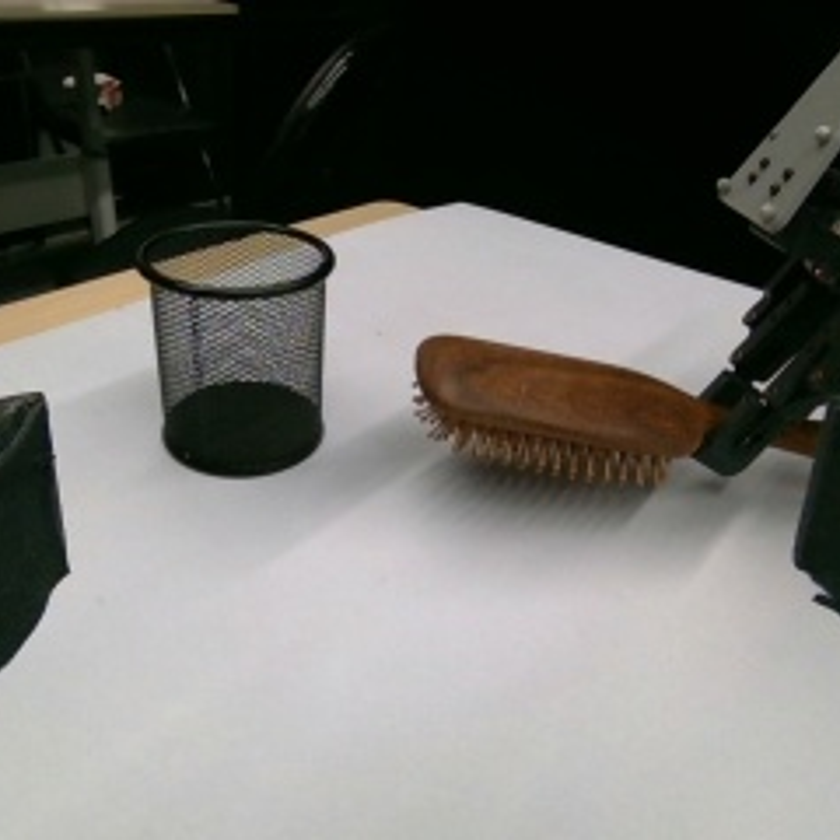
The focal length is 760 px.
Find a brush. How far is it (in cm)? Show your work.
Location: (568, 418)
Edges: (417, 385), (698, 444)
Size in pixels = √((698 − 417)² + (444 − 385)²) = 287 px
Physical size ≈ 13.0 cm
Depth = focal length × physical size ÷ size in pixels = 760 × 13.0 ÷ 287 = 34.4 cm
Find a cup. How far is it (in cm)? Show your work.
Location: (236, 271)
Edges: (236, 222), (236, 474)
Size in pixels = 474 − 222 = 252 px
Physical size ≈ 12.8 cm
Depth = focal length × physical size ÷ size in pixels = 760 × 12.8 ÷ 252 = 38.6 cm
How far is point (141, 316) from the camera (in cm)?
51.4
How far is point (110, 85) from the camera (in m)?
2.060
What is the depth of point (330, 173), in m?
1.311
